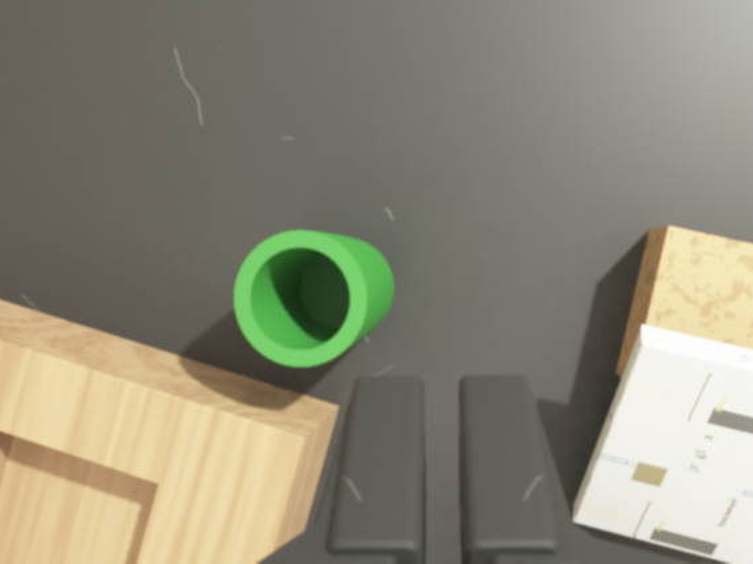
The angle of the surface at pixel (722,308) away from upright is 90°.
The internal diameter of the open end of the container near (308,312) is 2.5 cm.
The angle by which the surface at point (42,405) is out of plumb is 90°.
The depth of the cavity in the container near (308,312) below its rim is 4.2 cm.
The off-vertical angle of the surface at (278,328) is 1°.
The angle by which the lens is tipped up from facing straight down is 10°.
